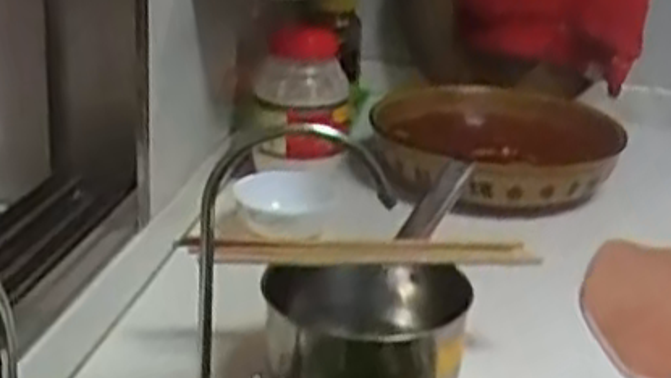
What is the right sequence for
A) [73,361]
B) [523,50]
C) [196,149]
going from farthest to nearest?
[523,50] → [196,149] → [73,361]

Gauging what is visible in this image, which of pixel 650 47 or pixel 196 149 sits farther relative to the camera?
pixel 650 47

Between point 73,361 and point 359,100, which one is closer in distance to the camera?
point 73,361

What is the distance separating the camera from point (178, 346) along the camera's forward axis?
35.13 inches

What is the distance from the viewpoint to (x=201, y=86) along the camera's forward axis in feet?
3.56

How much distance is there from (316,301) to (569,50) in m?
0.69

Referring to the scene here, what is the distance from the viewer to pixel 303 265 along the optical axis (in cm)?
80.9

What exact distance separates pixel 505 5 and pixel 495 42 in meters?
0.05

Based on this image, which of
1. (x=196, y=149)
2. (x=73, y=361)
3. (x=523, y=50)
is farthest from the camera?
(x=523, y=50)

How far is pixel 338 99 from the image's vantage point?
114.6cm

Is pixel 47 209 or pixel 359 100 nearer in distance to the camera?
pixel 47 209

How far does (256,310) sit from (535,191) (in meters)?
0.41

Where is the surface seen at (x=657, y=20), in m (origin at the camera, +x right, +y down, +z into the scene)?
(0.438, -0.229, 1.332)

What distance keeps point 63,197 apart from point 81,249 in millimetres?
67

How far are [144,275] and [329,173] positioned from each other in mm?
272

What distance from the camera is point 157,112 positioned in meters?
0.96

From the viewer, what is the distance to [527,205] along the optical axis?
1140mm

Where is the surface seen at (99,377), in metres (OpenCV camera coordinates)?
(-0.190, 0.151, 0.826)

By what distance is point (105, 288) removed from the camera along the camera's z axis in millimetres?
871

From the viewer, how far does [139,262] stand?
934 millimetres

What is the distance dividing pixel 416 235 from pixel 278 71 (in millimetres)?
323

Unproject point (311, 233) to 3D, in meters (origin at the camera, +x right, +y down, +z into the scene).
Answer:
(-0.025, 0.047, 1.061)

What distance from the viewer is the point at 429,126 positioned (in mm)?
1341
